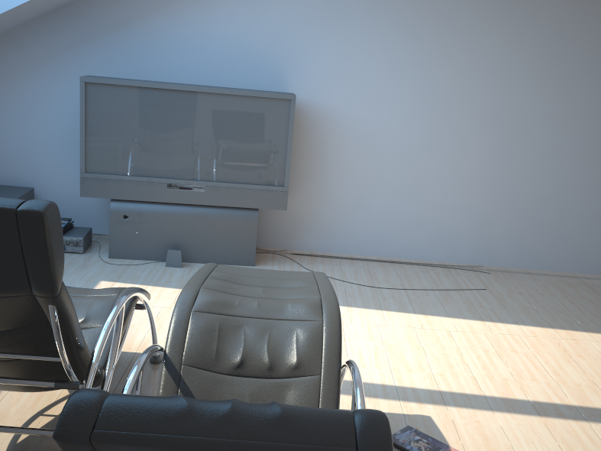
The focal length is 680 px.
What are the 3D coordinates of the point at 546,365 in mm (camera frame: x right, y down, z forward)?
(1562, 885, 4249)

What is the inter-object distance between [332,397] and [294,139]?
366cm

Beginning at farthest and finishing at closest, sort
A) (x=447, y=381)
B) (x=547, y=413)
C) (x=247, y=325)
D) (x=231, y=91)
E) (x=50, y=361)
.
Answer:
1. (x=231, y=91)
2. (x=447, y=381)
3. (x=547, y=413)
4. (x=247, y=325)
5. (x=50, y=361)

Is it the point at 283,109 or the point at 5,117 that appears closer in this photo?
the point at 283,109

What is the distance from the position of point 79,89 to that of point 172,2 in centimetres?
109

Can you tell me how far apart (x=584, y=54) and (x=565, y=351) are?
8.94ft

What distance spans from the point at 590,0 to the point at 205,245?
3.83 m

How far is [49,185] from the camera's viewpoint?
6081 millimetres

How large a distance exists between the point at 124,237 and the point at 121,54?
61.3 inches

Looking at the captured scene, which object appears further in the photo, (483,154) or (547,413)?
(483,154)

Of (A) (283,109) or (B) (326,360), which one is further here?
(A) (283,109)

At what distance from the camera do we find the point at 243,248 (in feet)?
18.7

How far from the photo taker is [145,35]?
5777 millimetres

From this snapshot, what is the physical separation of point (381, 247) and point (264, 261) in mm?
1102

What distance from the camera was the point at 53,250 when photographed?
2065 mm

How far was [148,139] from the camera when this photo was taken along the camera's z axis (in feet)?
18.0

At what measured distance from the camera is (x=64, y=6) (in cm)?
573

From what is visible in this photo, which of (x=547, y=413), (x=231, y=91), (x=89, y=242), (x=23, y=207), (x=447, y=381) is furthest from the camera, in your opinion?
(x=89, y=242)

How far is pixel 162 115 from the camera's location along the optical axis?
545 cm

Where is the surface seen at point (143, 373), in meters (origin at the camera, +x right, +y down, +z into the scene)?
(-0.86, 0.81, 3.69)

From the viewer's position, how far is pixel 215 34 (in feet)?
18.9

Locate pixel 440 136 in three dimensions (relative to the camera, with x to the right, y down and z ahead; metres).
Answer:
(1.23, -0.78, 5.97)

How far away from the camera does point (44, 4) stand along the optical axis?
537 cm
